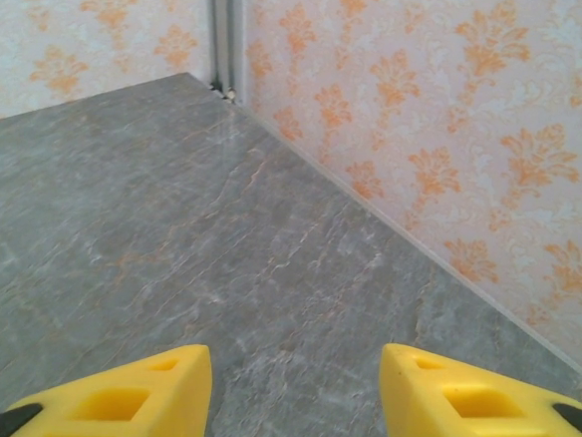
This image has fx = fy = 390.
distance camera the spot at (511, 400)
Use cm. 6.5 cm
The spot at (534, 276) and the spot at (581, 147): distance (cm)? 11.9 cm
depth of the spot at (348, 160)
Use cm. 45.3 cm
What's the distance to the spot at (534, 276) from the camera position (cm)? 32.7 cm
Of the spot at (33, 265) and the spot at (193, 416), which sits deeper in the scene? the spot at (33, 265)
